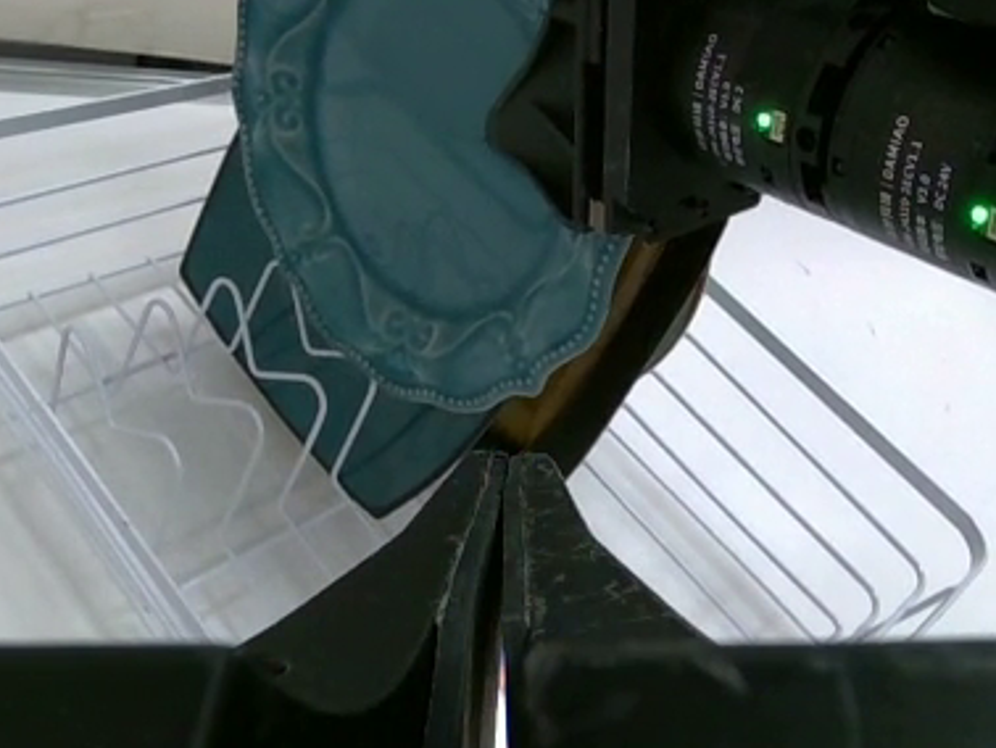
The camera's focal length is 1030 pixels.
fingertips to the dark teal plate at pixel 396,443, forward component along the tool axis only, in cm? A rough figure will do.
about 17 centimetres
What lateral offset do the fingertips have to make up to be aligned with the dark teal plate at pixel 396,443, in cm? A rough figure will do.
6 centimetres to the left
